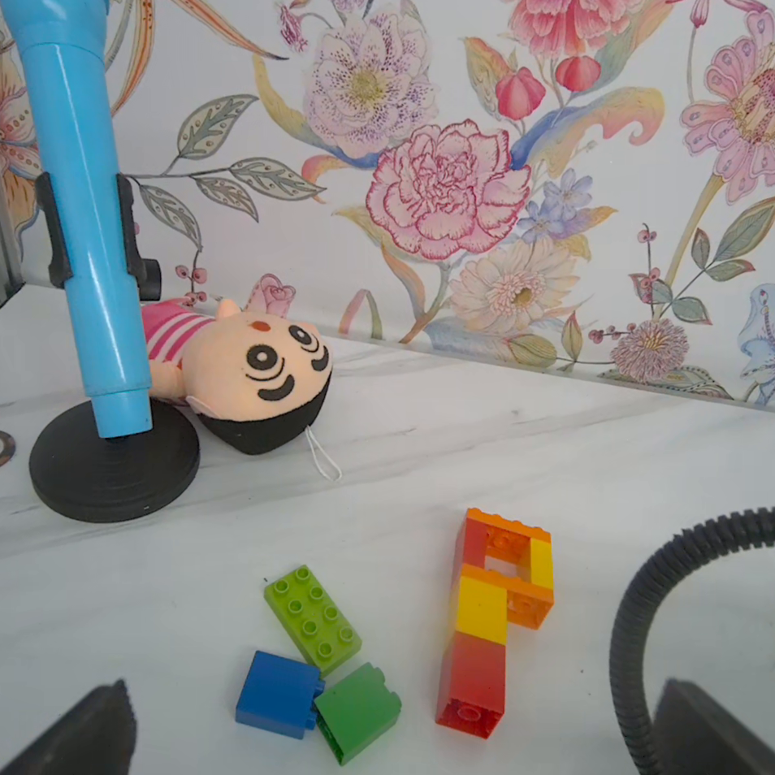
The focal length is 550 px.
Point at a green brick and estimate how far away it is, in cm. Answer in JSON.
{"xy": [325, 637], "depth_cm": 33.3}
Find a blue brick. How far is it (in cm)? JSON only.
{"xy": [282, 688], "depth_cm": 30.0}
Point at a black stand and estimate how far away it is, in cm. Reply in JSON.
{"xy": [103, 482], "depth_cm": 37.5}
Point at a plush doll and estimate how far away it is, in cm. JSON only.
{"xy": [238, 363], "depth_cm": 39.0}
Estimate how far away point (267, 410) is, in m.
0.390
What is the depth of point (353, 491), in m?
0.436
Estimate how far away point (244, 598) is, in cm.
35.2
